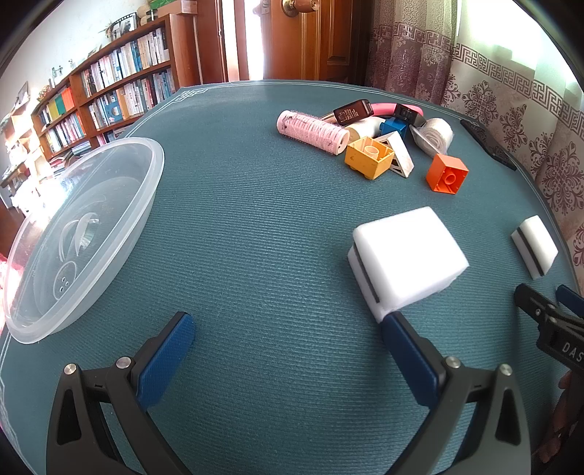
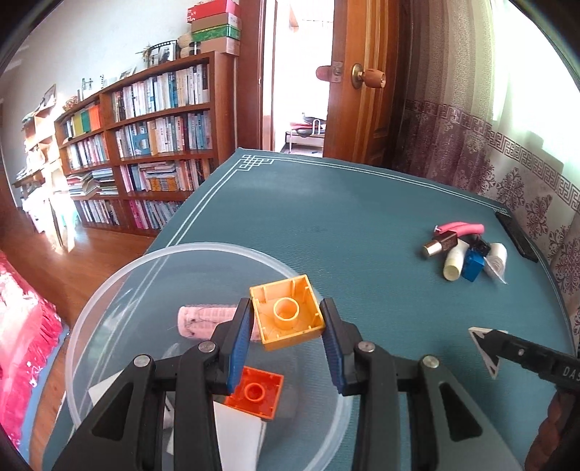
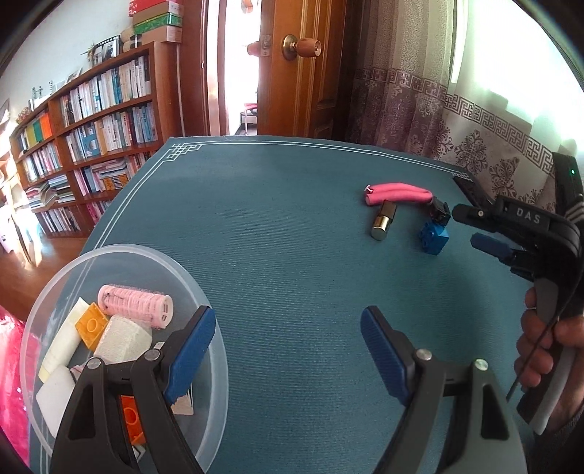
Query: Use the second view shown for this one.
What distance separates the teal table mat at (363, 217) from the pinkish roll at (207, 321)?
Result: ~246 mm
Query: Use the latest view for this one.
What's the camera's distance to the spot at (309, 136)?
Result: ~673 mm
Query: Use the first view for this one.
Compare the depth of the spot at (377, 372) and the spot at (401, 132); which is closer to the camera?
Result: the spot at (377, 372)
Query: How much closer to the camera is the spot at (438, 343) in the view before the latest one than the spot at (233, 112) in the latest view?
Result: 2197 mm
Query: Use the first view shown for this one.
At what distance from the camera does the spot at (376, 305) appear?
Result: ~103 mm
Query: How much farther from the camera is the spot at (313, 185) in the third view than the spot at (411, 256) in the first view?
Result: 210 mm
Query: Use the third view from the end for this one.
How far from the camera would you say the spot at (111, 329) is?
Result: ~100 mm
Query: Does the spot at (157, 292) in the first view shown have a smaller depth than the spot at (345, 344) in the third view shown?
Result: yes
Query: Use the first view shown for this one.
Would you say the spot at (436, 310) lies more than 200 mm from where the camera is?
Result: no
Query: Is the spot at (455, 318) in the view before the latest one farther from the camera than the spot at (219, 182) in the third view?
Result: no
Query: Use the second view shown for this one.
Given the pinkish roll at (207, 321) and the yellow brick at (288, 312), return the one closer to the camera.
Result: the yellow brick
